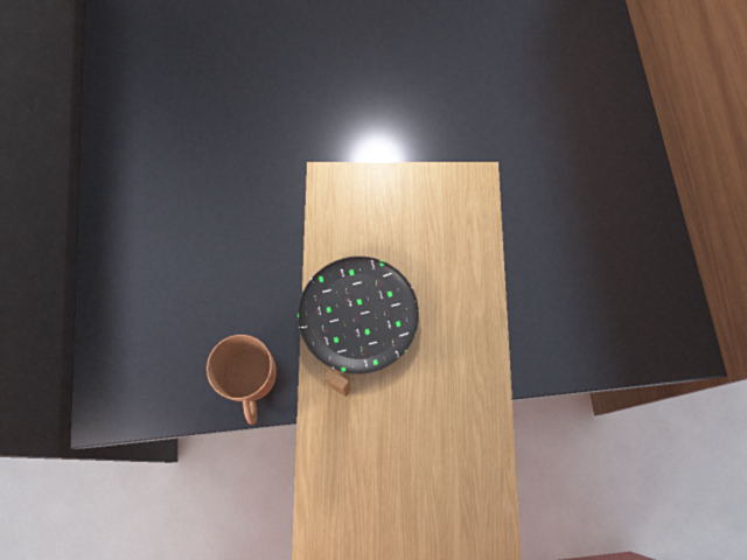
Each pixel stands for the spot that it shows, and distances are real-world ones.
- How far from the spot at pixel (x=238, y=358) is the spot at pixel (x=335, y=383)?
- 20.0 cm
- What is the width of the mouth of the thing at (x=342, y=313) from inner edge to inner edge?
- 19.8 cm
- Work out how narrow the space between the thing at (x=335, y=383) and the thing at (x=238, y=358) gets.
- 8.1 cm
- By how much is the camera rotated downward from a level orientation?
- 73°
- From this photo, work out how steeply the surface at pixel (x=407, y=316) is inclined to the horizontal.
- 24°
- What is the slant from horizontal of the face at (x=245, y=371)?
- 0°
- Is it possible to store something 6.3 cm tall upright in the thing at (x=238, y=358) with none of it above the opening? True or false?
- True
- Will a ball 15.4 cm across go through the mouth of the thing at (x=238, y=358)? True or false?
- False
